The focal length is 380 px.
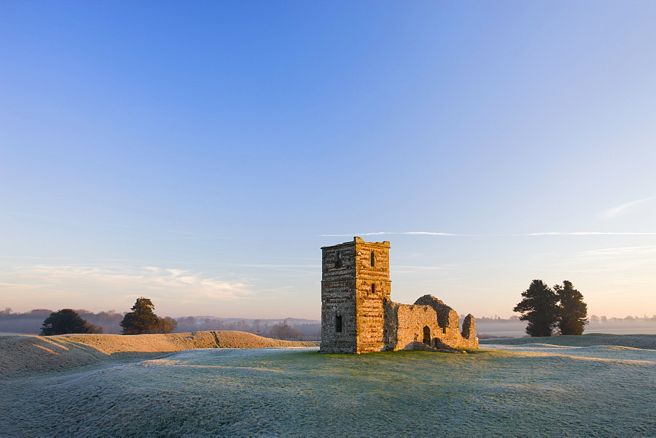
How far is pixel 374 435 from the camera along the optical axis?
12648 millimetres

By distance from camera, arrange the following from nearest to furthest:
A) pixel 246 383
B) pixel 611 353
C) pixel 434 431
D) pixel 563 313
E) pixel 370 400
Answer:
1. pixel 434 431
2. pixel 370 400
3. pixel 246 383
4. pixel 611 353
5. pixel 563 313

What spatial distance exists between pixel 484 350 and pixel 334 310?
12918 millimetres

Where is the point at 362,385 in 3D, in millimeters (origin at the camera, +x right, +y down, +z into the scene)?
(1595, 7733, 17750)

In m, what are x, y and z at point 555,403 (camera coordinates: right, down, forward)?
(8.79, 7.14, 14.82)

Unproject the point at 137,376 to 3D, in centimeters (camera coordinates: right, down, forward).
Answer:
(-1060, 874, 2131)

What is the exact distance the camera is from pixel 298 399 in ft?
51.3

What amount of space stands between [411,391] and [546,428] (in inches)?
210

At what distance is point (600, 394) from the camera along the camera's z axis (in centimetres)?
1573

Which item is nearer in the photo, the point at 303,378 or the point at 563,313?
the point at 303,378

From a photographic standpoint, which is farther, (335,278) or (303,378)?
(335,278)

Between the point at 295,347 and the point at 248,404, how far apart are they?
3467 cm

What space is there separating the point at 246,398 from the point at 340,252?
54.3 ft

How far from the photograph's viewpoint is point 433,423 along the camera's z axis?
523 inches

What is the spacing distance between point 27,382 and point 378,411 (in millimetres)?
24889

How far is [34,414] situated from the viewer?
18.6 metres

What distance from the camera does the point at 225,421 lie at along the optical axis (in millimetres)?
14359

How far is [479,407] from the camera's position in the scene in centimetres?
1448

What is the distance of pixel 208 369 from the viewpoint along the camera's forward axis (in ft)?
74.1

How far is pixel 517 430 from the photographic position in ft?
41.1

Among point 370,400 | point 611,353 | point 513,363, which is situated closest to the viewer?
point 370,400

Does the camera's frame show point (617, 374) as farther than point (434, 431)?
Yes

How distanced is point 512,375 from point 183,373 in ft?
58.2
